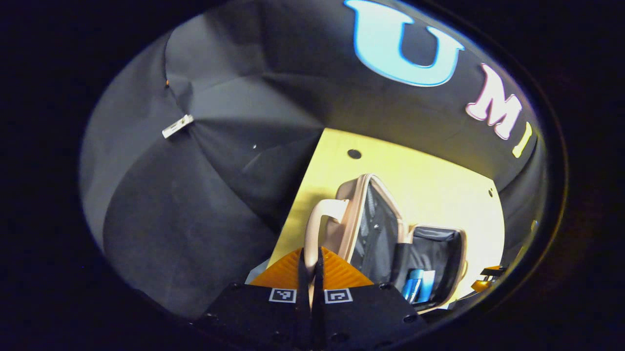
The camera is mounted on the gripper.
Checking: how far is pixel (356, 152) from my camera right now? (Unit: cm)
51.8 cm
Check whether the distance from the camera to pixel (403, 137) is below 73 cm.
yep
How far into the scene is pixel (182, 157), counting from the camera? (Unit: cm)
28.2 cm
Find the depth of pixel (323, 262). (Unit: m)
0.107 m
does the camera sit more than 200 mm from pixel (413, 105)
yep
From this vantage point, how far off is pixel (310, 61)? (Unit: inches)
12.0 in
